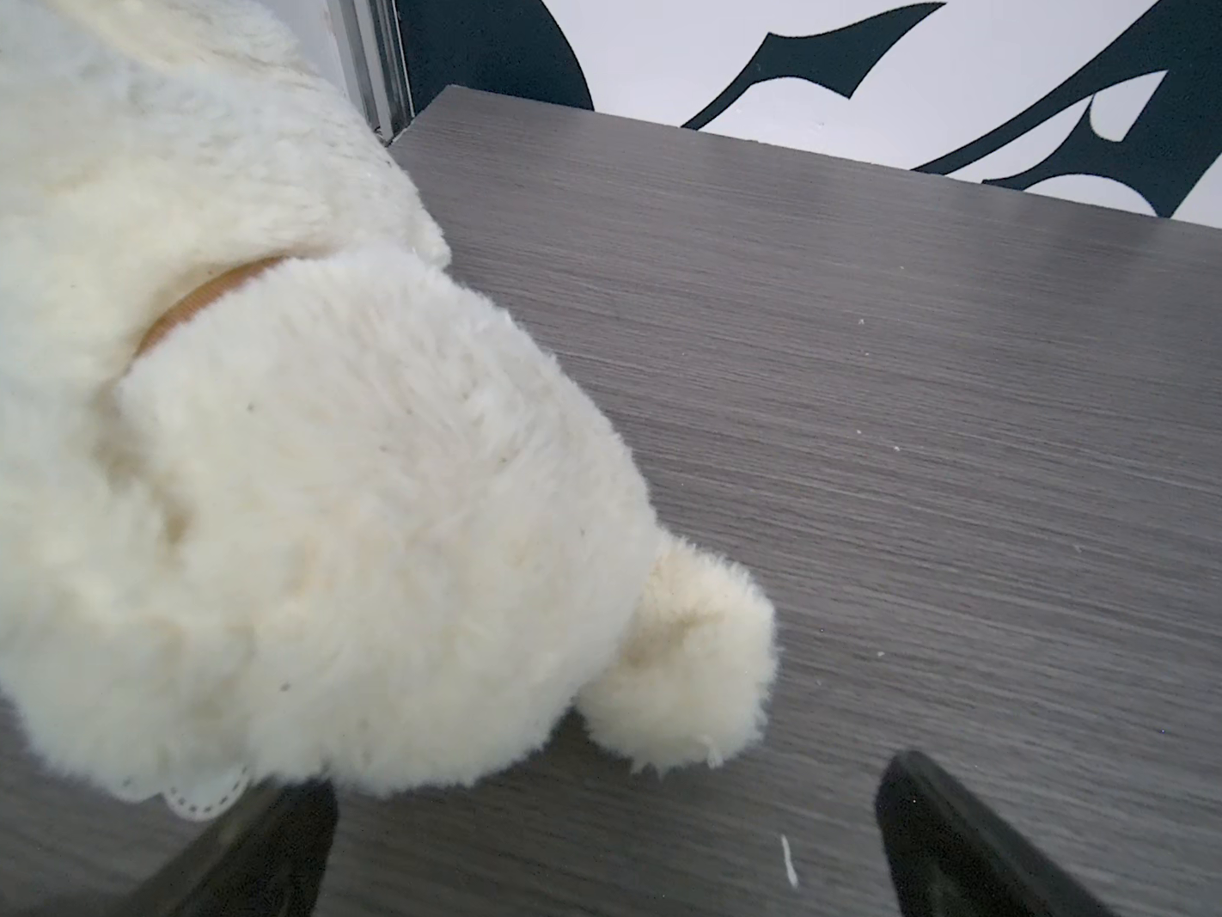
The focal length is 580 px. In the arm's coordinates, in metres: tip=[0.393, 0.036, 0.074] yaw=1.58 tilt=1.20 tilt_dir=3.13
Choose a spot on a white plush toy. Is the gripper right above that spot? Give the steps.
White plush toy: at (239, 495)
Going straight down, the gripper lands at: (574, 862)
Offset right in the picture ~ -0.054 m
Offset up in the picture ~ 0.026 m
Picture right, in the arm's axes = (cos(yaw), sin(yaw)) = (cos(1.58), sin(1.58)) = (-0.009, 1.000)
Picture up, in the arm's axes = (-sin(yaw), cos(yaw)) = (-1.000, -0.009)
Move = offset right * picture right + offset up * picture up = -0.054 * (-0.009, 1.000) + 0.026 * (-1.000, -0.009) = (-0.026, -0.054) m
New position = tip + move = (0.393, 0.036) + (-0.026, -0.054) = (0.367, -0.018) m
Length of the move = sqrt((-0.026)**2 + (-0.054)**2) = 0.060 m
Lined up (within 0.02 m)? 0.060 >= 0.02, so no
